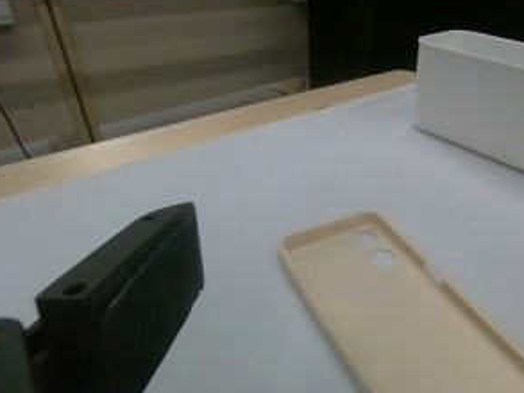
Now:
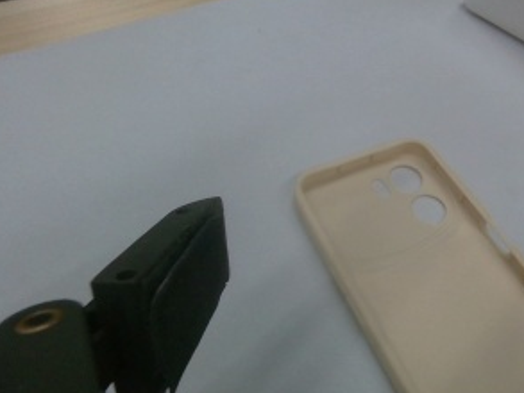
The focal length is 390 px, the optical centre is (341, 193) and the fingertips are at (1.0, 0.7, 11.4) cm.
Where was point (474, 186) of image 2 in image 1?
[419, 241]
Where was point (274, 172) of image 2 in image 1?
[264, 239]
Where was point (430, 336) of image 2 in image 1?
[382, 342]
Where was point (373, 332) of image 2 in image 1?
[337, 340]
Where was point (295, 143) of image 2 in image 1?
[281, 220]
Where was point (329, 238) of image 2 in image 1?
[305, 279]
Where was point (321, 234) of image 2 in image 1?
[298, 277]
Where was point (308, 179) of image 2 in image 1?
[289, 240]
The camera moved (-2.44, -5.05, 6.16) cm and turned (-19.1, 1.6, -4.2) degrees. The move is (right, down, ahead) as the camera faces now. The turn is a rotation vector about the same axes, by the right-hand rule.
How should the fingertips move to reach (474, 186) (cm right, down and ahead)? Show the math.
Match in image 1: (419, 241)
Lens distortion: small
With the camera's turn undone = (419, 241) rotated by (19.1, -1.6, 4.2) degrees = (410, 115)
Disparity in y = 115 − 186 = -71 px
Pixels from centre = 115 − 193 = -78 px
Depth = (focal length × move down − pixels from centre × move ahead) ÷ disparity = (390 × (-5.05) − (-78) × 6.16) ÷ (-71) = (-1969.5 − (-480.48)) ÷ (-71) = -1489.02 ÷ (-71) = 21.0 cm
Right of the camera = (x − centre x) × depth ÷ focal length = (474 − 341) × 21.0 ÷ 390 = 7.2 cm
Down from the camera = (y − centre y) × depth ÷ focal length = (186 − 193) × 21.0 ÷ 390 = -0.4 cm
Offset = (right, down, depth) − fingertips = (7.2, -0.4, 21.0) − (1.0, 0.7, 11.4) = (6.2, -1.1, 9.6) cm
Between the fingers? no
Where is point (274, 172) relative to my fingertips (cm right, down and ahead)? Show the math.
Match in image 1: (264, 239)
Lens distortion: small
With the camera's turn undone = (264, 239) rotated by (19.1, -1.6, 4.2) degrees = (253, 101)
Disparity in y = 101 − 172 = -71 px
Pixels from centre = 101 − 193 = -92 px
Depth = (focal length × move down − pixels from centre × move ahead) ÷ disparity = (390 × (-5.05) − (-92) × 6.16) ÷ (-71) = (-1969.5 − (-566.72)) ÷ (-71) = -1402.78 ÷ (-71) = 19.8 cm
Right of the camera = (x − centre x) × depth ÷ focal length = (274 − 341) × 19.8 ÷ 390 = -3.4 cm
Down from the camera = (y − centre y) × depth ÷ focal length = (172 − 193) × 19.8 ÷ 390 = -1.1 cm
Offset = (right, down, depth) − fingertips = (-3.4, -1.1, 19.8) − (1.0, 0.7, 11.4) = (-4.4, -1.8, 8.4) cm
Between the fingers? no
